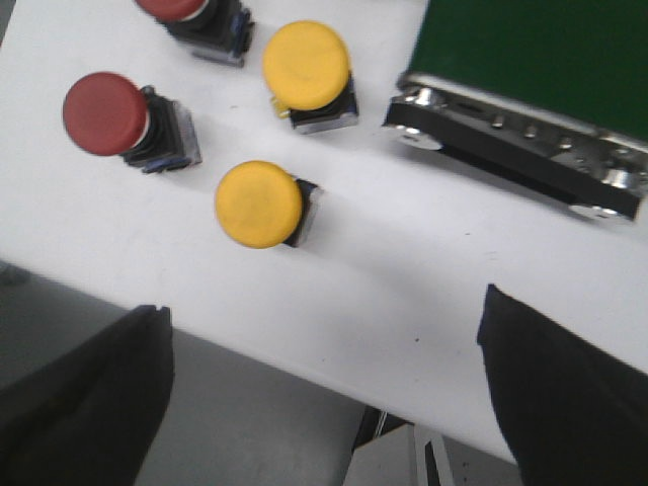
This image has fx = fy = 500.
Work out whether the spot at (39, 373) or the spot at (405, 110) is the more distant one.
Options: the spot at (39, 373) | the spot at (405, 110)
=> the spot at (405, 110)
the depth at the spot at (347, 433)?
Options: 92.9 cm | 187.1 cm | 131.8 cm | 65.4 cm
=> 92.9 cm
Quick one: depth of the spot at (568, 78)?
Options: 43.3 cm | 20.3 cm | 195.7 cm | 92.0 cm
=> 20.3 cm
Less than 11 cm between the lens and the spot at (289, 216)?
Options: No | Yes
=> No
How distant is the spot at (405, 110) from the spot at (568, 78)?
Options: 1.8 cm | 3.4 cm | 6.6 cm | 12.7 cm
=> 6.6 cm
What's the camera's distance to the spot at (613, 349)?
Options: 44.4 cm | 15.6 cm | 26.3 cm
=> 26.3 cm
